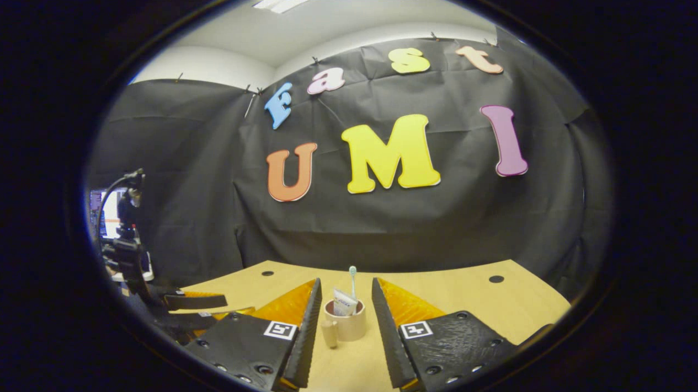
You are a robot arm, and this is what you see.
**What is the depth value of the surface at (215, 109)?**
85.6 cm.

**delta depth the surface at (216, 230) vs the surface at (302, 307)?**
74.2 cm.

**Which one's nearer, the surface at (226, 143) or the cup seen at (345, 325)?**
The cup seen at (345, 325).

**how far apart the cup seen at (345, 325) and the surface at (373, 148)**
65.3 cm.

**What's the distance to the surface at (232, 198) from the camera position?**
95.7 cm.

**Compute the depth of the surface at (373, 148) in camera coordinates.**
67.4 cm.

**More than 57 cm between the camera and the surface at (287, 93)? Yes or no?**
Yes.

